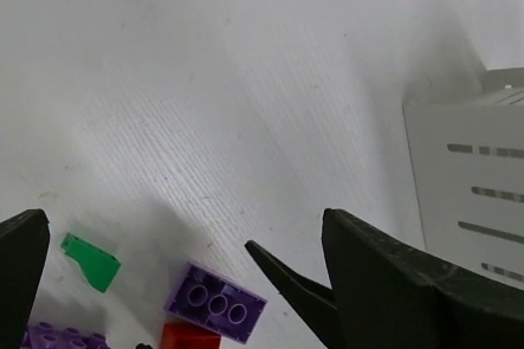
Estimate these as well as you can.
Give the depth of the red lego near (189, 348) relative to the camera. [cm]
The camera is 28.0 cm from the red lego near (189, 348).
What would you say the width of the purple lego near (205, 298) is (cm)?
It's about 3.2 cm across.
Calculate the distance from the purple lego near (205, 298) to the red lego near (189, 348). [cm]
Approximately 3.2 cm.
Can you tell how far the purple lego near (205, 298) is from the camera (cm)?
Its depth is about 27.9 cm.
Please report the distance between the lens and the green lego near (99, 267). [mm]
Approximately 255 mm.
